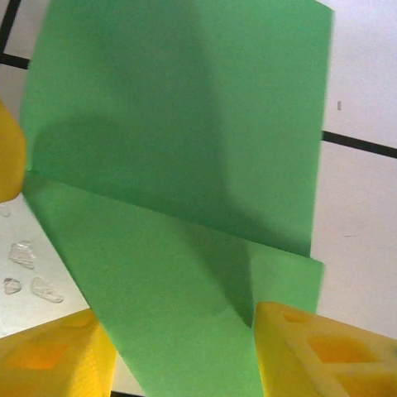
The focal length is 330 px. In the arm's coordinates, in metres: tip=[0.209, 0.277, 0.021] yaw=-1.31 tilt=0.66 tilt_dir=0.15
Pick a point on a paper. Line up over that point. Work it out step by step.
Paper: pixel (179, 165)
Where the gripper would land: (185, 322)
Error right in the picture ≈ 0.000 m
Error up in the picture ≈ 0.049 m
Picture right, in the arm's axes = (cos(yaw), sin(yaw)) = (cos(-1.31), sin(-1.31)) = (0.258, -0.966)
Picture up, in the arm's axes = (-sin(yaw), cos(yaw)) = (0.966, 0.258)
Move = error right × picture right + error up × picture up = 0.000 × (0.258, -0.966) + 0.049 × (0.966, 0.258) = (0.047, 0.013) m
New position = tip + move = (0.209, 0.277) + (0.047, 0.013) = (0.256, 0.290) m
Distance to move = √(0.047² + 0.013²) = 0.049 m
Lined up before moving (within 0.02 m)? 0.049 ≥ 0.02, so no
